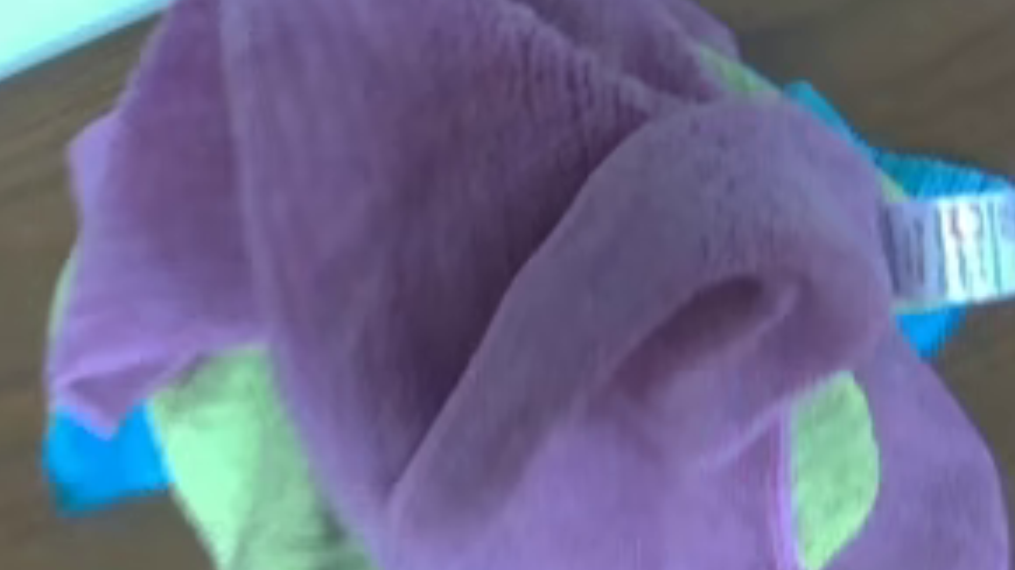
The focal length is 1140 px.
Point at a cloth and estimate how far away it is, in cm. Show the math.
Position in the image: (439, 187)
Edges: (147, 52), (785, 450)
Size in pixels = √((785 - 147)² + (450 - 52)²) = 752 px
Physical size ≈ 17.2 cm
Depth = focal length × physical size / size in pixels = 1140 × 17.2 / 752 = 26.1 cm
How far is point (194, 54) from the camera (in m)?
0.266
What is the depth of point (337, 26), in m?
0.249
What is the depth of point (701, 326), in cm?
21.7
